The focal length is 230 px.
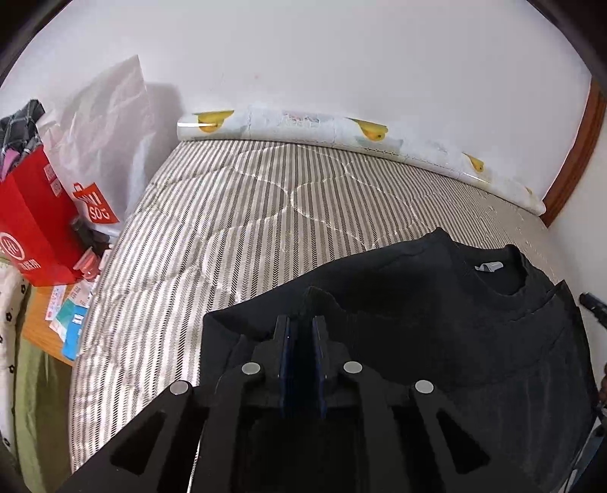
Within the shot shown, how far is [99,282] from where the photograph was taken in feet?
0.49

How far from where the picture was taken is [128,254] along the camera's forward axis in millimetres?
169

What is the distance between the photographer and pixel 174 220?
0.650 feet

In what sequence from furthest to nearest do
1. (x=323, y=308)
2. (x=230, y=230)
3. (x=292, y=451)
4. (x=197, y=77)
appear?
(x=197, y=77)
(x=230, y=230)
(x=323, y=308)
(x=292, y=451)

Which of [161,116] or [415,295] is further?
[161,116]

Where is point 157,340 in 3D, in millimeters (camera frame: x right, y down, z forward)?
(-98, 54, 132)

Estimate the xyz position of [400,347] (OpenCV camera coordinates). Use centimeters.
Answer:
(6.7, 5.7, 13.8)

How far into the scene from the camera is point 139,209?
0.20m

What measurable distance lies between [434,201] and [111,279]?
0.39 meters

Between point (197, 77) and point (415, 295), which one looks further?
point (197, 77)

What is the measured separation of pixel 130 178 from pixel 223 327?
0.32 m

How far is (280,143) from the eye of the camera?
1.006ft

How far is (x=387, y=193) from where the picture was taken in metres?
0.27

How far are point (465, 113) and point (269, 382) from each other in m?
0.49

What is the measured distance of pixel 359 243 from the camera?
209 millimetres

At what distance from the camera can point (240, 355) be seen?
0.372ft

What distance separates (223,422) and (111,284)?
0.17m

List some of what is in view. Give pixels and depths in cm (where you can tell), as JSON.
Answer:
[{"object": "rolled printed sheet", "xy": [342, 133], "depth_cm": 29.6}, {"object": "red bag", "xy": [30, 228]}, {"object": "striped mattress", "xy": [247, 212], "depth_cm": 21.5}, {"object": "black sweater", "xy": [436, 326], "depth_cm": 14.9}, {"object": "white shopping bag", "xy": [103, 152]}]
